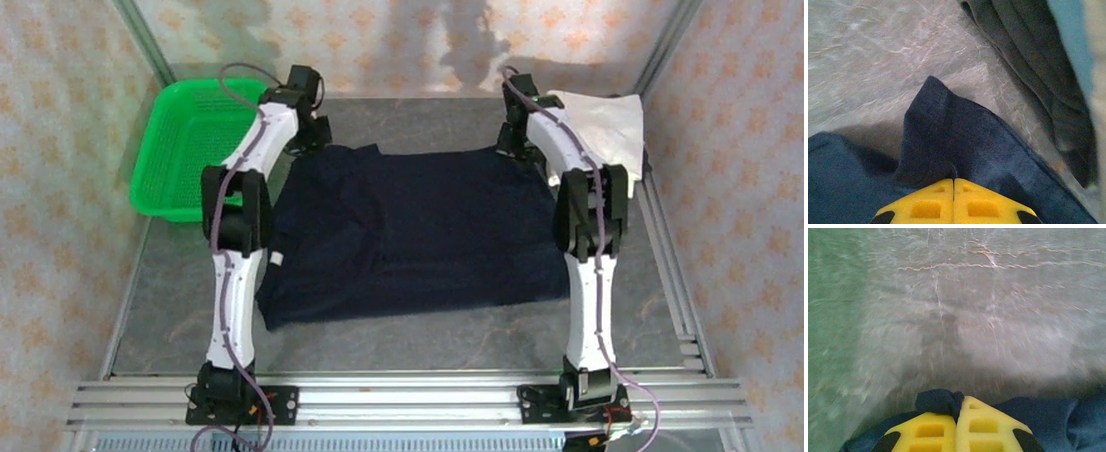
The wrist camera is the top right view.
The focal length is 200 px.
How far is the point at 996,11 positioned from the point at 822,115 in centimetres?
13.2

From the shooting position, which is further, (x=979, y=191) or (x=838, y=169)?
(x=838, y=169)

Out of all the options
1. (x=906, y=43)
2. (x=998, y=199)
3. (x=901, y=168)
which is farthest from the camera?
(x=906, y=43)

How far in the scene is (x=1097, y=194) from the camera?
0.140m

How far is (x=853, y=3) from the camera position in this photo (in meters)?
0.131

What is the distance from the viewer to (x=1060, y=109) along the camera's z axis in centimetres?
12.2

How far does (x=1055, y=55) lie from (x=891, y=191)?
0.128 metres

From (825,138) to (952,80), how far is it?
0.094 m

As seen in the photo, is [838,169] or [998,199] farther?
[838,169]

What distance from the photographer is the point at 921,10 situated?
0.434 feet

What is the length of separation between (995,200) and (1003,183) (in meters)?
0.062

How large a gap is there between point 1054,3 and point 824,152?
0.526 ft

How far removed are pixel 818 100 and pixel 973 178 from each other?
117 millimetres

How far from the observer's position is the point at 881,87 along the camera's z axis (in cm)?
13.4

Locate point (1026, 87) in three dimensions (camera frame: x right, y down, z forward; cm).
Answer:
(4.6, -1.6, 13.2)

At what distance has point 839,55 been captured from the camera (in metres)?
0.133

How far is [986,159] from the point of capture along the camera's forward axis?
0.129 m

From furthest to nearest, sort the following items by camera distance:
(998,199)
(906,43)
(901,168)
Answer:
(906,43), (901,168), (998,199)

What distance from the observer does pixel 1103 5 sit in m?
0.069

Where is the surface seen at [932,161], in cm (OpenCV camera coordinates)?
(-1.5, 3.0, 12.1)

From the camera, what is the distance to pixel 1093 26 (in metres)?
0.073

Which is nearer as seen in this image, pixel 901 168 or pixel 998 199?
pixel 998 199

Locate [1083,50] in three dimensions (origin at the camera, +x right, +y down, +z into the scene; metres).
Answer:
(0.054, -0.026, 0.085)
